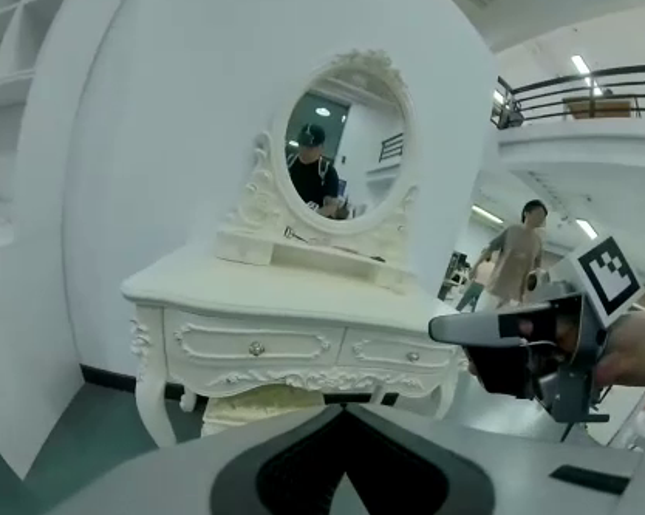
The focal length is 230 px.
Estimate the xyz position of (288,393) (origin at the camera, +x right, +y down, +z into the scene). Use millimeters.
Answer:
(-107, 402, 619)

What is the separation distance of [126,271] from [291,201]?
2.147 ft

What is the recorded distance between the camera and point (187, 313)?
0.414 m

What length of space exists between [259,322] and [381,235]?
613 millimetres

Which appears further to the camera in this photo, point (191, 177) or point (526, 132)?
point (526, 132)

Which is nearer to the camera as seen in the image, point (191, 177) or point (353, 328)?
point (353, 328)

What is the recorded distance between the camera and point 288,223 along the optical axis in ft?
2.671

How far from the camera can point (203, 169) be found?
2.414ft

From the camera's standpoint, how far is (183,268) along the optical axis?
0.544m

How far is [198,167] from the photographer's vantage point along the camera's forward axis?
2.399 ft

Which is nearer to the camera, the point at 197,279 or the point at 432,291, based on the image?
the point at 197,279

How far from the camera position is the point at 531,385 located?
5.33 inches

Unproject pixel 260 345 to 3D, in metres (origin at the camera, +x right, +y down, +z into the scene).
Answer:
(-0.133, 0.183, 0.461)

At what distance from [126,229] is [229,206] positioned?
0.385 m

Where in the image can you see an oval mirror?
(347, 155)

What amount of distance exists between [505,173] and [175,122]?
3.852 m

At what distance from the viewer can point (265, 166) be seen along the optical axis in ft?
2.513

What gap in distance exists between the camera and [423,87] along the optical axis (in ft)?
2.721
